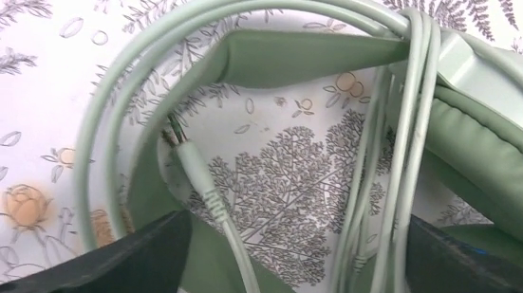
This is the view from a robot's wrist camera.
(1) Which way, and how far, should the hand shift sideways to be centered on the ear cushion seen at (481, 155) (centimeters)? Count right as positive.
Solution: 6.4
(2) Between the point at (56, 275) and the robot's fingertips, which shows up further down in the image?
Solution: the point at (56, 275)
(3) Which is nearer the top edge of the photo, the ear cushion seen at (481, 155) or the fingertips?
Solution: the ear cushion seen at (481, 155)
